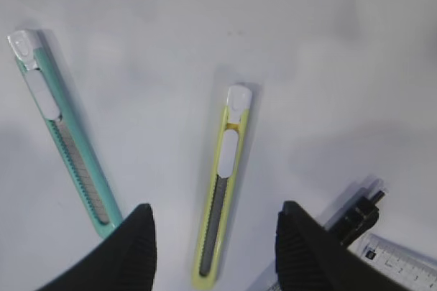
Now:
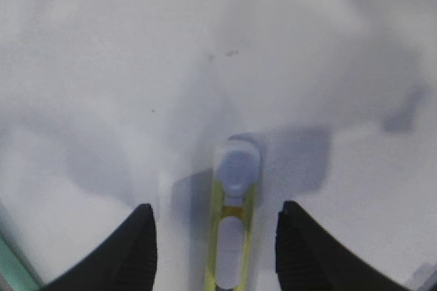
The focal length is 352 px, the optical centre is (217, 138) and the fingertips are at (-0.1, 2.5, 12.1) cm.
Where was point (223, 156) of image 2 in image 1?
[230, 91]
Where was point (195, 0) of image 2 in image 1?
out of view
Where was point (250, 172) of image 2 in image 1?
[245, 103]
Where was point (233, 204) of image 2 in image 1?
[233, 122]
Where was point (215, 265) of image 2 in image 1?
[218, 161]
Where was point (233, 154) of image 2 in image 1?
[236, 90]
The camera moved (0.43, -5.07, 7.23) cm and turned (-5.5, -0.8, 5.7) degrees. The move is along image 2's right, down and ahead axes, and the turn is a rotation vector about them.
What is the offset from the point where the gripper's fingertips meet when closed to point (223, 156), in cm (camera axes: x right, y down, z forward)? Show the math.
Same point in image 1: (230, 91)
Lens distortion: small
Without the rotation = (230, 91) rotated by (5.5, 0.8, -5.7) degrees = (229, 55)
Disparity in y = 55 - 156 = -101 px
Pixels from centre = 55 - 138 = -83 px
Depth = (focal length * move down - pixels from centre * move ahead) / disparity = (352 * (-5.07) - (-83) * 7.23) / (-101) = (-1784.64 - (-600.09)) / (-101) = -1184.55 / (-101) = 11.7 cm
Right of the camera = (x - centre x) * depth / focal length = (223 - 217) * 11.7 / 352 = 0.2 cm
Down from the camera = (y - centre y) * depth / focal length = (156 - 138) * 11.7 / 352 = 0.6 cm
From the fingertips = (right, down, depth) - fingertips = (0.2, 0.6, 11.7) - (-0.1, 2.5, 12.1) = (0.3, -1.9, -0.4) cm
Between the fingers? no
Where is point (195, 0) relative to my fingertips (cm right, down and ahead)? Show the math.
Same point in image 1: out of view, so can't triangulate
Depth by eye: about 11.1 cm
Right of the camera = (x - centre x) * depth / focal length = (195 - 217) * 11.1 / 352 = -0.7 cm
Down from the camera = (y - centre y) * depth / focal length = (0 - 138) * 11.1 / 352 = -4.4 cm
From the fingertips = (right, down, depth) - fingertips = (-0.7, -4.4, 11.1) - (-0.1, 2.5, 12.1) = (-0.6, -6.9, -1.0) cm
Between the fingers? no
